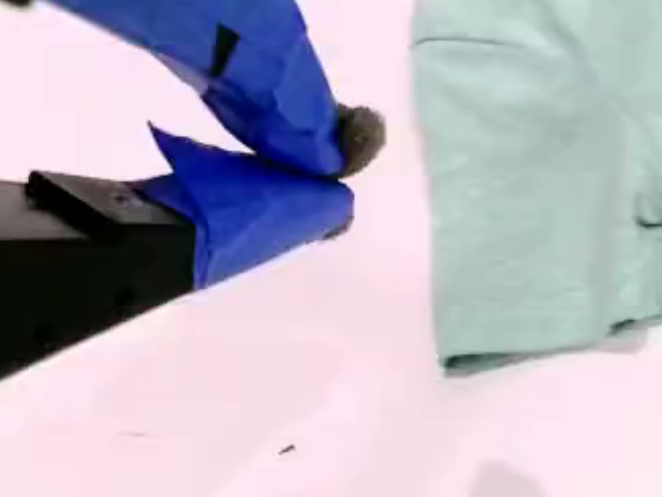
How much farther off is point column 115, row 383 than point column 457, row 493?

Around 2.9 inches

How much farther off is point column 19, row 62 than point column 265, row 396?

Around 4.3 inches

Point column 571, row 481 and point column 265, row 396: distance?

Around 3.3 inches

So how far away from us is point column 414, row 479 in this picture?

Around 7.6 inches

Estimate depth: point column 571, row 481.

Around 6.8 inches

